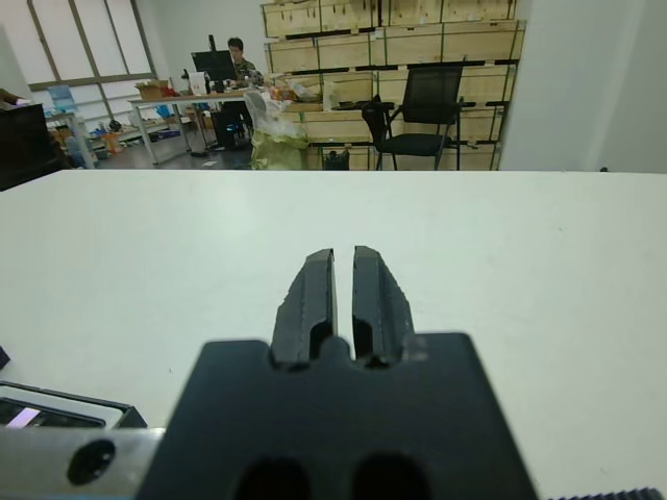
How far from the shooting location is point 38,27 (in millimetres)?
3257

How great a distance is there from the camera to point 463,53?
2.205m

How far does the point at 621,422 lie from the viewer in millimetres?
170

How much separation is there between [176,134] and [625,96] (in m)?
4.978

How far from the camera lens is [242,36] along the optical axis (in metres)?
3.697

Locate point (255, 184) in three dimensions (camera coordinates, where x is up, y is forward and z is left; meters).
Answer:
(0.150, 0.560, 0.161)

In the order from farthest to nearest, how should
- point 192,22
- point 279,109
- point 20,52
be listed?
1. point 192,22
2. point 20,52
3. point 279,109

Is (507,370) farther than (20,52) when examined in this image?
No

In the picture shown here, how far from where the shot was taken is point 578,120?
199.8 centimetres

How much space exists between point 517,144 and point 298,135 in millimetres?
1655

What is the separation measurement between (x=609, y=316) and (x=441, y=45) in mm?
2625

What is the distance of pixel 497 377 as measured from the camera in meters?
0.201

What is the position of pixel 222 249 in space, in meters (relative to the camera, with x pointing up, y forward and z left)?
(0.022, 0.366, 0.144)

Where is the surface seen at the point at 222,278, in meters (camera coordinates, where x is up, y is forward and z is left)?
(-0.011, 0.314, 0.124)

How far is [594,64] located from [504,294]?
96.94 inches

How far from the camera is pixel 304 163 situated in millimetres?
2585

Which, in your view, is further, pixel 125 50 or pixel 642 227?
pixel 125 50

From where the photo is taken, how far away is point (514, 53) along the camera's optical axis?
6.941ft

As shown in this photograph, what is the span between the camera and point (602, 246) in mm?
318

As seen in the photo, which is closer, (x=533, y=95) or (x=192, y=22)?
(x=533, y=95)

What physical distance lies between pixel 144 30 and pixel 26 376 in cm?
581.4

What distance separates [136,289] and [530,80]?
2602mm

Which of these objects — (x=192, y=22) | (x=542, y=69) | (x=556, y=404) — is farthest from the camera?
(x=192, y=22)
